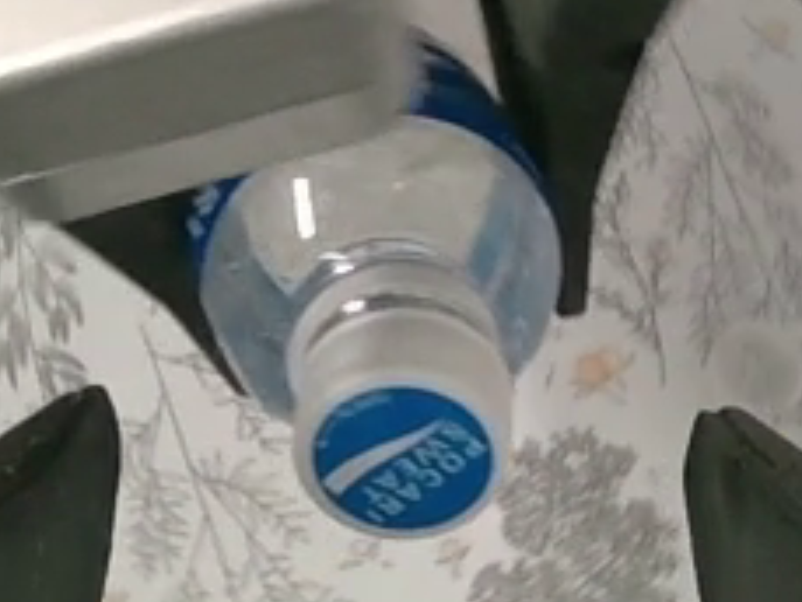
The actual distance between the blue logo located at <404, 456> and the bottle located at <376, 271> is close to 30 mm.
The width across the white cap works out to 29 mm.
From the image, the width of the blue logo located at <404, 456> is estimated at 24 mm.
